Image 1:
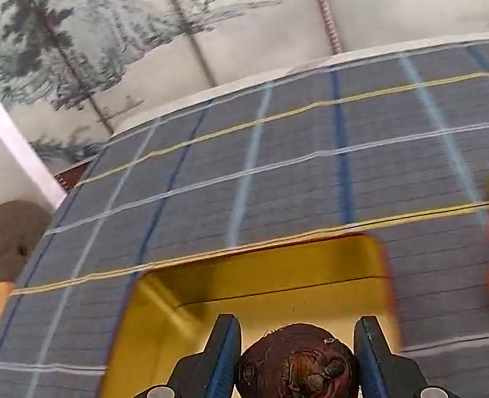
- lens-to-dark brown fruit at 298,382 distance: 88 mm
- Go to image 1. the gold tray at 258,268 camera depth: 244 mm
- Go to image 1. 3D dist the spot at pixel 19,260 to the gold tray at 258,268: 1539 mm
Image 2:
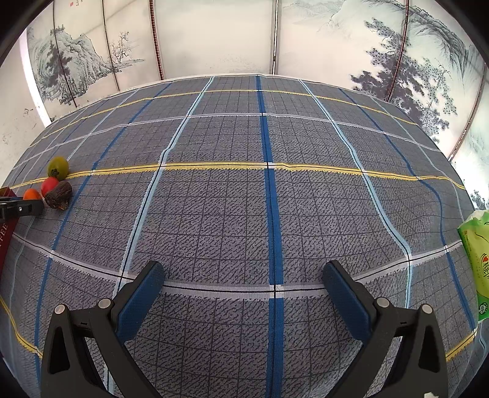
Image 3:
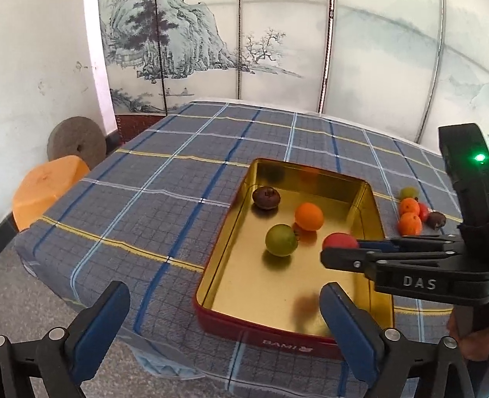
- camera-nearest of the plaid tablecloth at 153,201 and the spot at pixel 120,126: the plaid tablecloth at 153,201
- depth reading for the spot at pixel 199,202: 333 mm
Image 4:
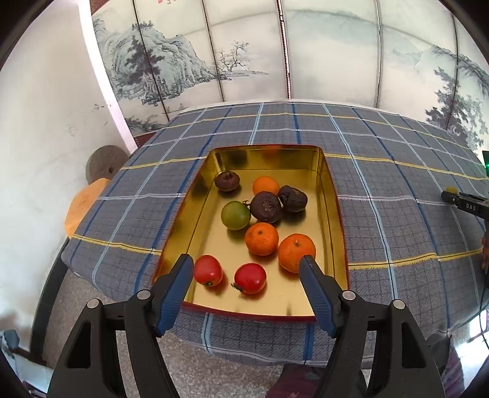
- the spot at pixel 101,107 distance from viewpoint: 1107 mm
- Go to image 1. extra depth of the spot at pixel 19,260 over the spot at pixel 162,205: 977 mm
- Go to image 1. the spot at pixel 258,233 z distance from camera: 319 mm
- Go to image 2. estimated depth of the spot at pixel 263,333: 88 mm
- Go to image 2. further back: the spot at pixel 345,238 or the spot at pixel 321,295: the spot at pixel 345,238
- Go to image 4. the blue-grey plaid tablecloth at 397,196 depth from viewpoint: 231 mm
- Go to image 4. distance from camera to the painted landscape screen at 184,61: 919 mm
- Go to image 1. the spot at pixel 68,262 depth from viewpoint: 419 mm
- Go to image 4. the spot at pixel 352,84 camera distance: 684 mm
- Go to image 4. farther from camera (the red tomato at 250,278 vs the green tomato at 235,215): the green tomato
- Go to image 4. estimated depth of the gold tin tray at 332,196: 203 mm
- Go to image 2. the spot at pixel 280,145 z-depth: 185 mm
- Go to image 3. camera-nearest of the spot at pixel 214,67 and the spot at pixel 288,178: the spot at pixel 288,178
